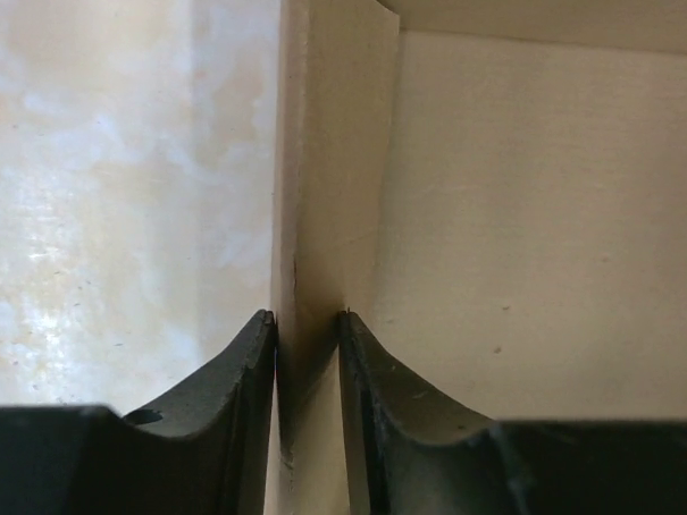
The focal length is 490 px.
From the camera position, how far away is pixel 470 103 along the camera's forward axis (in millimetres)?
175

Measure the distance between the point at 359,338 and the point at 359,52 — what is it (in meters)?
0.081

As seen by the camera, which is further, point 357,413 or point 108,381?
point 108,381

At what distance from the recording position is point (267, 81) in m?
0.163

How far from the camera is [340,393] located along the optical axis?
153 mm

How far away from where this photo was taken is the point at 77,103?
6.05 inches

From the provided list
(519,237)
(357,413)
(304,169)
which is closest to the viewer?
(357,413)

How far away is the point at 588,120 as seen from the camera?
0.185 metres

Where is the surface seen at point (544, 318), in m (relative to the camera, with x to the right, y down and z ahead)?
(0.079, 0.024, 0.200)

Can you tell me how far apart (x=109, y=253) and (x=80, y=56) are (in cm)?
6.5

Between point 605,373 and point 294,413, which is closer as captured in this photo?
point 294,413

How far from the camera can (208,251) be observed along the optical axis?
0.172m

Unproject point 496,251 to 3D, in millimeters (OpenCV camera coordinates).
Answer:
(57, -2, 190)

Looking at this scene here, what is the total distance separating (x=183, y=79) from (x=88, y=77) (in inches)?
1.20

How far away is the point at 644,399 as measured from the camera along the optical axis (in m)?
0.217

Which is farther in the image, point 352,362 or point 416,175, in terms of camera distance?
point 416,175

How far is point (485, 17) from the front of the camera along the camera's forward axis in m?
0.166

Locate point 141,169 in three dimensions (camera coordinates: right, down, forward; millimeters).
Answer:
(-69, -30, 162)

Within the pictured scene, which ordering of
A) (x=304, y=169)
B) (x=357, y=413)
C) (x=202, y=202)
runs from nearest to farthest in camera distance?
(x=357, y=413), (x=304, y=169), (x=202, y=202)

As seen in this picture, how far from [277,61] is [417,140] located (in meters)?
0.055

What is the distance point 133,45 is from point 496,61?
12.2 centimetres

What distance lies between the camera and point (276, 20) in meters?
0.159

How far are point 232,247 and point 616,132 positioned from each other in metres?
0.147
